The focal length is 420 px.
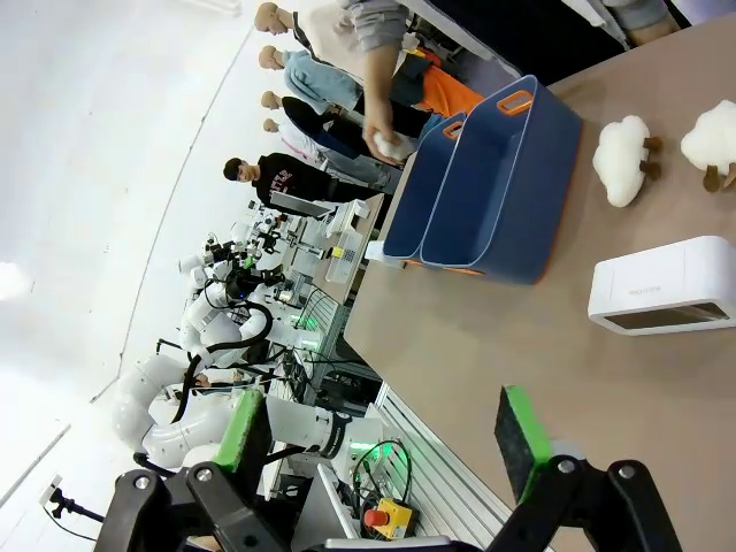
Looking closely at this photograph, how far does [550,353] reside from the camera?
424 millimetres

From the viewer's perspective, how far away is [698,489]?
20.5 centimetres

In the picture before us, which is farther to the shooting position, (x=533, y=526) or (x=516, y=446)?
(x=516, y=446)

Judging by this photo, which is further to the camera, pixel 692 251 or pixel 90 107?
pixel 90 107

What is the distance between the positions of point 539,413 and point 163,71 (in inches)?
186.61

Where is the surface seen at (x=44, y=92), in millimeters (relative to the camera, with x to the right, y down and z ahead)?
(-3519, -2073, 3120)

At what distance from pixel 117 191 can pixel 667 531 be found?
15.537ft

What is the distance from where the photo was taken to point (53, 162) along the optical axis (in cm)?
333.9

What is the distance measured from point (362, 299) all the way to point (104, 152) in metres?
4.003

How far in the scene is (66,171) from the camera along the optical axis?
343.6 cm

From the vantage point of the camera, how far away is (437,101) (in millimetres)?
1812

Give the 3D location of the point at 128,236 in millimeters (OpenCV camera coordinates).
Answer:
(-2602, -514, 3938)

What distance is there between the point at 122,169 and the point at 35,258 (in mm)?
1388

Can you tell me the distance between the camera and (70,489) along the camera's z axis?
8.351 ft

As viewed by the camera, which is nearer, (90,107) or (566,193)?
(566,193)

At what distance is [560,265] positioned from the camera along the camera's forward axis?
45.9 cm

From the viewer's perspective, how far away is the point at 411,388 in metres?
0.692

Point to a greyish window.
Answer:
[667, 316]
